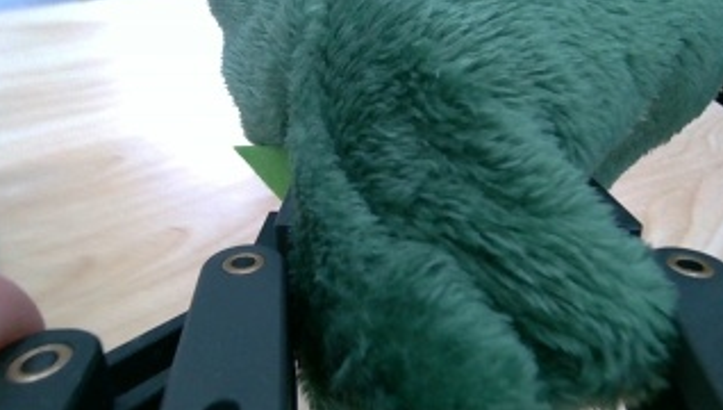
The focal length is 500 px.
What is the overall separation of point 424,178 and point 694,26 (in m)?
0.052

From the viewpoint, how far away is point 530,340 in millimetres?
61

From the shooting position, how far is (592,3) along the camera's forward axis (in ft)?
0.231

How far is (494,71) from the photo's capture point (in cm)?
6.7

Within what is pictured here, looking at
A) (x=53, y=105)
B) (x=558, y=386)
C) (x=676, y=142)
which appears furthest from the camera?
(x=676, y=142)

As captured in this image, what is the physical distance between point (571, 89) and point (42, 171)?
27.4cm

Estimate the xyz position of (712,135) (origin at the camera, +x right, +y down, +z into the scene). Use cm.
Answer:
(24.6, -4.8, 32.9)

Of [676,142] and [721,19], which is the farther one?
[676,142]

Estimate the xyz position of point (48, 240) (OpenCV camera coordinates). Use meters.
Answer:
(-0.144, 0.016, 0.235)

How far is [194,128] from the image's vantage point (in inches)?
11.45

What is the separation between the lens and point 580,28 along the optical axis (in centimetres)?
6.9

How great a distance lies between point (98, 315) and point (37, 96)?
0.532 ft

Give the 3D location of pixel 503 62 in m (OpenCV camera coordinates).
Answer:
(0.020, -0.020, 0.067)

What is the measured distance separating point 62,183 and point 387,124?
242mm

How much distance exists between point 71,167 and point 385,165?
0.819 feet

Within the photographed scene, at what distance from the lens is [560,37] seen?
69 mm

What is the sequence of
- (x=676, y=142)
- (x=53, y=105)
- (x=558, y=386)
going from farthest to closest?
1. (x=676, y=142)
2. (x=53, y=105)
3. (x=558, y=386)

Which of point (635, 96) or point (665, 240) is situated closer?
point (635, 96)

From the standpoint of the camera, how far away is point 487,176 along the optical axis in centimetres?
6.4

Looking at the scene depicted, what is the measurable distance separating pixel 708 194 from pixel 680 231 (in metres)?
0.044

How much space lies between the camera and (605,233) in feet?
0.202

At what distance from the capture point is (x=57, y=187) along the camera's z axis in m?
0.255

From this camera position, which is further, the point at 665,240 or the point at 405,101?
the point at 665,240
